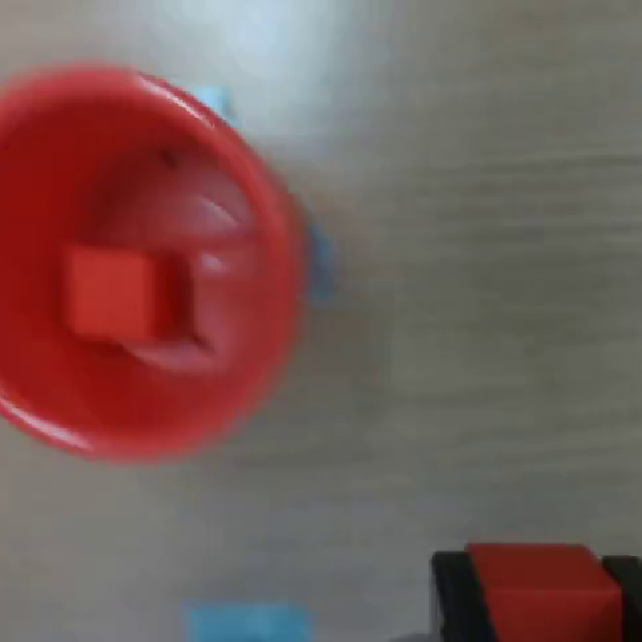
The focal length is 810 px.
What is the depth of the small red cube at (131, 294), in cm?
24.8
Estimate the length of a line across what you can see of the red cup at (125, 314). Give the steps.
True span ≈ 9.7 cm
Edges: (125, 68), (125, 459)
Span in pixels = 459 - 68 = 391 px
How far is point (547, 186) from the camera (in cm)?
26.3
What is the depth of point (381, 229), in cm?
27.0
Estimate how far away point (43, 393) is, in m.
0.221
